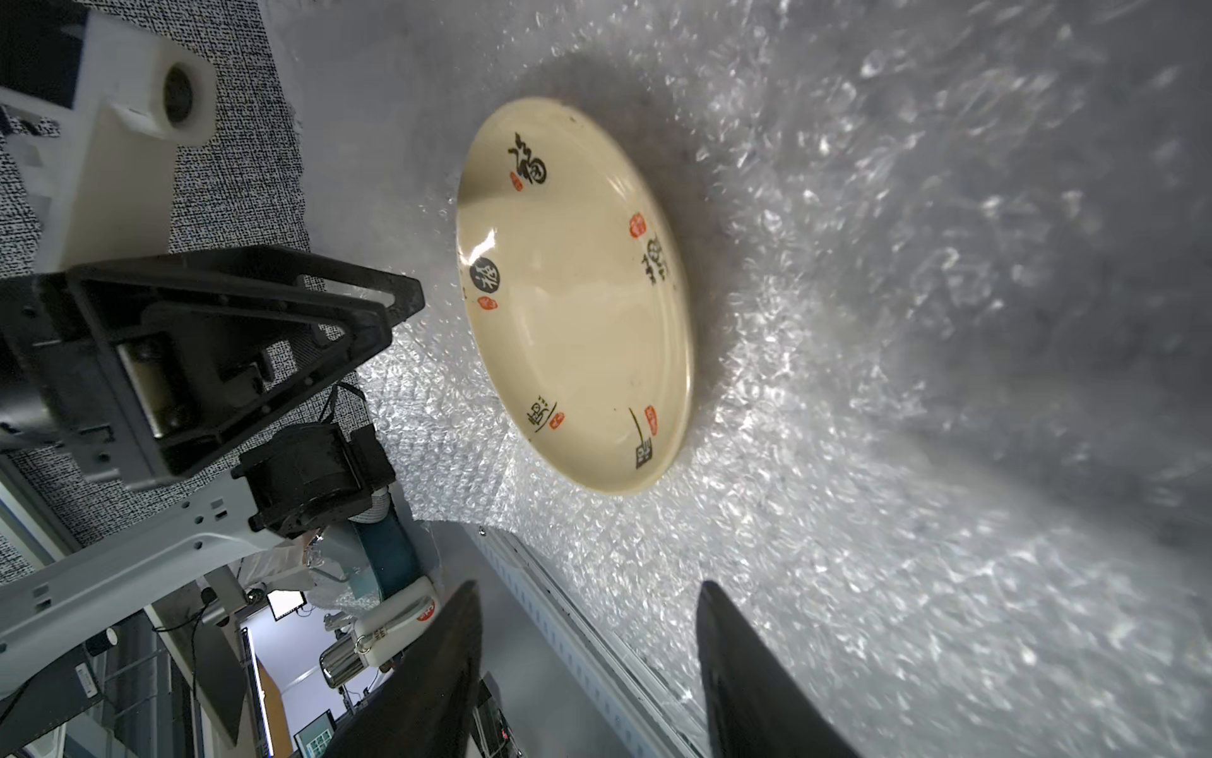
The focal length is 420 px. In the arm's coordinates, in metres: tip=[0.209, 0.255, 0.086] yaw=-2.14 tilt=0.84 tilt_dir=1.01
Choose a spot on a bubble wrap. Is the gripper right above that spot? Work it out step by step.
Bubble wrap: pixel (853, 459)
Where the gripper would land: (767, 456)
Offset right in the image ≈ 0.024 m
Offset up in the image ≈ 0.013 m
Image right, in the arm's axes = (cos(yaw), sin(yaw)) = (cos(-2.14), sin(-2.14)) = (-0.539, -0.842)
Image up, in the arm's axes = (-sin(yaw), cos(yaw)) = (0.842, -0.539)
Move = offset right × image right + offset up × image up = 0.024 × (-0.539, -0.842) + 0.013 × (0.842, -0.539) = (-0.002, -0.027) m
Target = tip + move = (0.209, 0.255) + (-0.002, -0.027) = (0.207, 0.228) m
Distance to move = √((-0.002)² + (-0.027)²) = 0.027 m
Lined up (within 0.02 m)? 0.027 ≥ 0.02, so no
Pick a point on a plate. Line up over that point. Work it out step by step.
Plate: pixel (577, 296)
Where the gripper would land: (767, 456)
Offset right in the image ≈ -0.089 m
Offset up in the image ≈ 0.031 m
Image right, in the arm's axes = (cos(yaw), sin(yaw)) = (cos(-2.14), sin(-2.14)) = (-0.539, -0.842)
Image up, in the arm's axes = (-sin(yaw), cos(yaw)) = (0.842, -0.539)
Move = offset right × image right + offset up × image up = -0.089 × (-0.539, -0.842) + 0.031 × (0.842, -0.539) = (0.074, 0.058) m
Target = tip + move = (0.209, 0.255) + (0.074, 0.058) = (0.283, 0.313) m
Distance to move = √(0.074² + 0.058²) = 0.094 m
Lined up already (within 0.02 m)? 0.094 ≥ 0.02, so no
